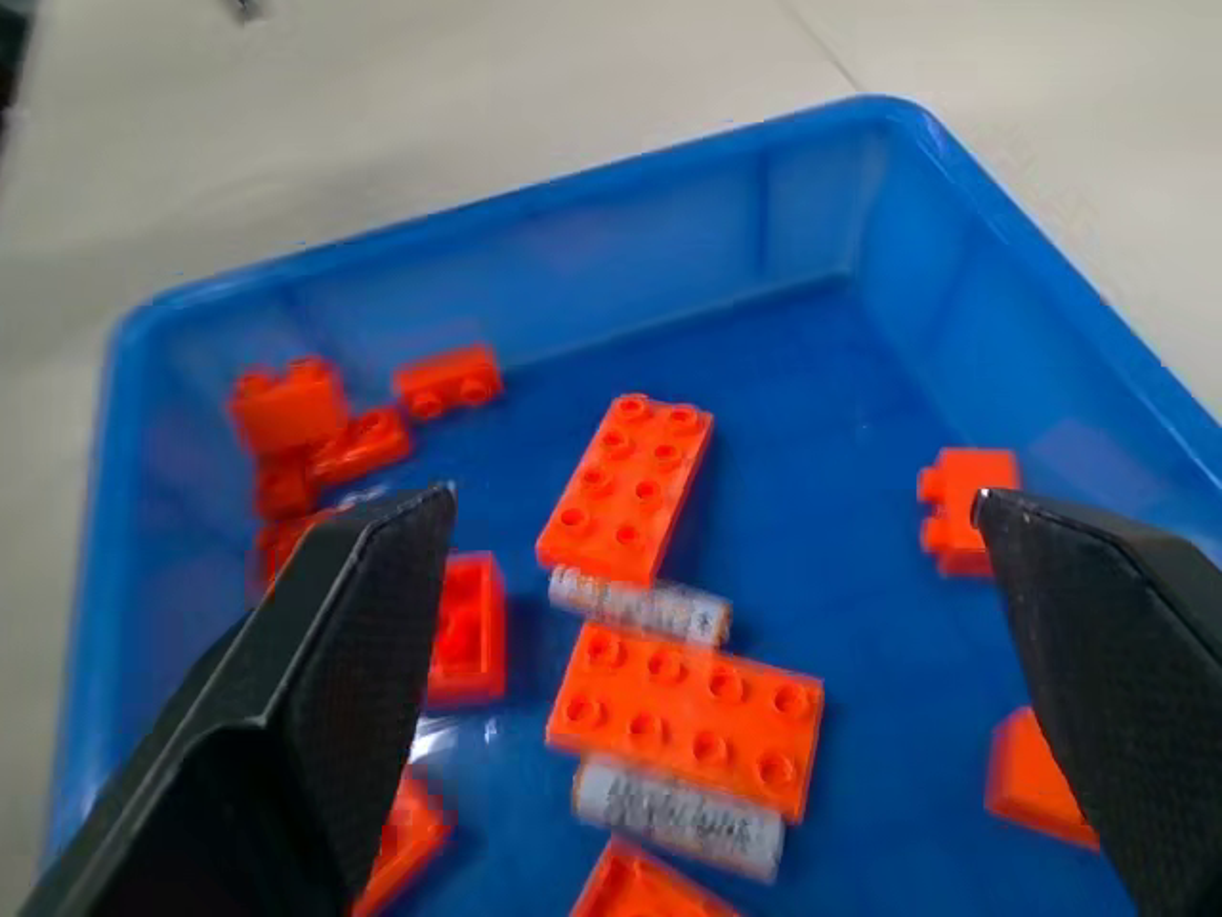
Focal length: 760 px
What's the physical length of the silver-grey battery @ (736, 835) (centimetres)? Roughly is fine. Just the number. 5
